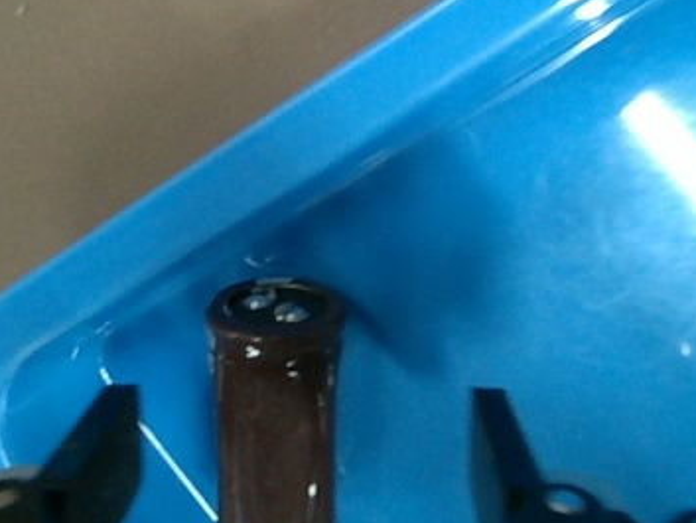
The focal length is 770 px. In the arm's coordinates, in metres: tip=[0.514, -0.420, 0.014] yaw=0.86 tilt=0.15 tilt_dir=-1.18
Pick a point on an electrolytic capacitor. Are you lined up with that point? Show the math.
Electrolytic capacitor: pixel (277, 445)
Where the gripper would land: (303, 445)
Offset right in the picture ≈ -0.003 m
Offset up in the picture ≈ 0.007 m
Picture right, in the arm's axes = (cos(yaw), sin(yaw)) = (cos(0.86), sin(0.86)) = (0.652, 0.758)
Picture up, in the arm's axes = (-sin(yaw), cos(yaw)) = (-0.758, 0.652)
Move = offset right * picture right + offset up * picture up = -0.003 * (0.652, 0.758) + 0.007 * (-0.758, 0.652) = (-0.007, 0.002) m
Target = tip + move = (0.514, -0.420) + (-0.007, 0.002) = (0.507, -0.418) m
Length of the move = sqrt((-0.007)^2 + 0.002^2) = 0.007 m
Lined up (within 0.02 m)? 0.007 < 0.02, so yes
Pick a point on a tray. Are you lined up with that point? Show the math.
Tray: pixel (405, 89)
Where the gripper would land: (303, 445)
Offset right in the picture ≈ 0.023 m
Offset up in the picture ≈ 0.079 m
Picture right, in the arm's axes = (cos(yaw), sin(yaw)) = (cos(0.86), sin(0.86)) = (0.652, 0.758)
Picture up, in the arm's axes = (-sin(yaw), cos(yaw)) = (-0.758, 0.652)
Move = offset right * picture right + offset up * picture up = 0.023 * (0.652, 0.758) + 0.079 * (-0.758, 0.652) = (-0.045, 0.069) m
Target = tip + move = (0.514, -0.420) + (-0.045, 0.069) = (0.469, -0.351) m
Length of the move = sqrt((-0.045)^2 + 0.069^2) = 0.082 m
Lined up (within 0.02 m)? 0.082 >= 0.02, so no
